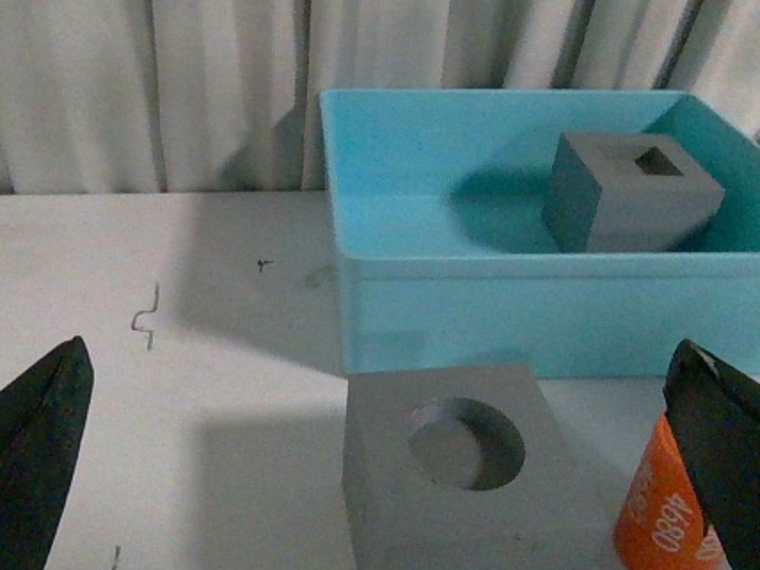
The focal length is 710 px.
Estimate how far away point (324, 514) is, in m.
0.37
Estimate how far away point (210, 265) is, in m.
0.55
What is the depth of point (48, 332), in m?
0.48
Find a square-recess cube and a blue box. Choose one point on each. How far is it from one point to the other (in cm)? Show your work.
Square-recess cube: pixel (629, 192), depth ≈ 48.2 cm
Blue box: pixel (622, 311), depth ≈ 41.0 cm
Gap in the image plane ≈ 7.9 cm
Depth gap = 48.2 − 41.0 = 7.2 cm
Distance = √(gap in the image plane² + depth gap²) = √(7.9² + 7.2²) = 10.7 cm
